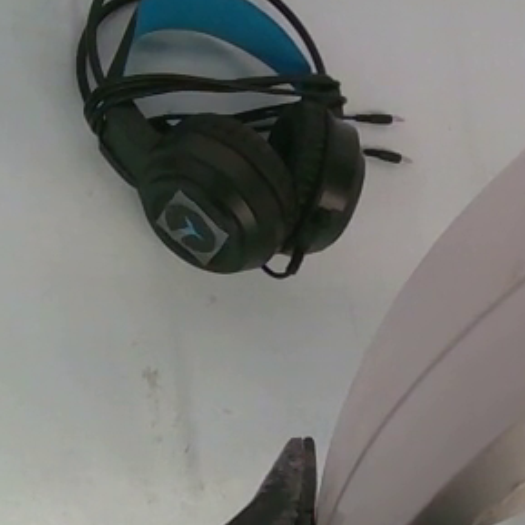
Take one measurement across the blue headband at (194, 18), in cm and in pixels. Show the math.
Physical size ≈ 10.9 cm
Endpoints: (139, 6), (293, 40)
Size in the image = √((293 - 139)² + (40 - 6)²) = 158 px
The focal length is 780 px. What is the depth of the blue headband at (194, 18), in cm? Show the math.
Depth = focal length · physical size / size in the image = 780 · 10.9 / 158 = 53.8 cm
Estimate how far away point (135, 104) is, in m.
0.489
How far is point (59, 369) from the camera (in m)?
0.477
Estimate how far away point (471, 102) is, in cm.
71.2
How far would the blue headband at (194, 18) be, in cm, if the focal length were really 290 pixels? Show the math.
Depth = focal length · physical size / size in the image = 290 · 10.9 / 158 = 20.0 cm
